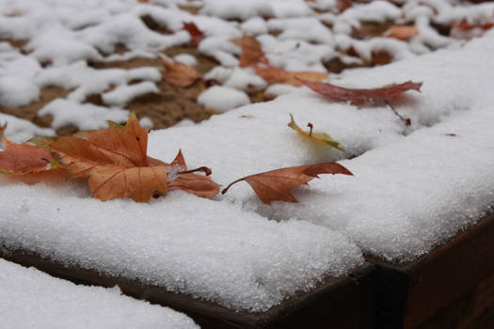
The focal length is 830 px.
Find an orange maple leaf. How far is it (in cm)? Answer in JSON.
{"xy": [122, 164], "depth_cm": 70.2}
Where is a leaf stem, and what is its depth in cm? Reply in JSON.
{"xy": [199, 168], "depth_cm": 68.7}
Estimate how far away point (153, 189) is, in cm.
65.6
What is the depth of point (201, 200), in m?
0.663
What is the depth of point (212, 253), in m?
0.583
